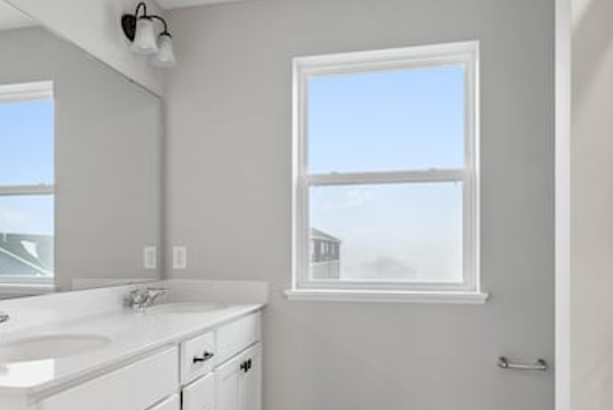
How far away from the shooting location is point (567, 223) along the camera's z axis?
1243 mm

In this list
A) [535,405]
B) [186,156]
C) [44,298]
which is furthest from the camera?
[186,156]

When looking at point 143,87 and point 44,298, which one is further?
point 143,87

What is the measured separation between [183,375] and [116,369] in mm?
395

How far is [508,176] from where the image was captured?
2354 mm

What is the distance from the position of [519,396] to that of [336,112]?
1.60 meters

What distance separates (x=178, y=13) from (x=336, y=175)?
121 centimetres

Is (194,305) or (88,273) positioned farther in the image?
(194,305)

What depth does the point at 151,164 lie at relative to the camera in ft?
8.36

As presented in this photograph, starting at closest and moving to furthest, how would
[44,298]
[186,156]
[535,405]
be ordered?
[44,298] < [535,405] < [186,156]

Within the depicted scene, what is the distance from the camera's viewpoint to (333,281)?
2544mm

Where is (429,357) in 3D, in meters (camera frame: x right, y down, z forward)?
(0.58, 0.72, 2.36)

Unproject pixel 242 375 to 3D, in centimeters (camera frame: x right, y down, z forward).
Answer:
(-29, 76, 217)

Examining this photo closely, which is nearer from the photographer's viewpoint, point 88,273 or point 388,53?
point 88,273

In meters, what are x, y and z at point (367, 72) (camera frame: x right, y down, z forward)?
(0.30, -0.66, 2.65)

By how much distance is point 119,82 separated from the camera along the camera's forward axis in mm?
2311

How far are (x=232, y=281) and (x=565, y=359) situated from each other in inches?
65.0

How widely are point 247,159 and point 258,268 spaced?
559 millimetres

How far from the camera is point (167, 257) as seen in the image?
263cm

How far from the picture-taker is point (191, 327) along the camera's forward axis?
1.68 m

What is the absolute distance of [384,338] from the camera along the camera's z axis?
7.87 ft

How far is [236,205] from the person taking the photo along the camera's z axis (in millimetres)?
2577

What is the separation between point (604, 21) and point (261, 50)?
170 cm
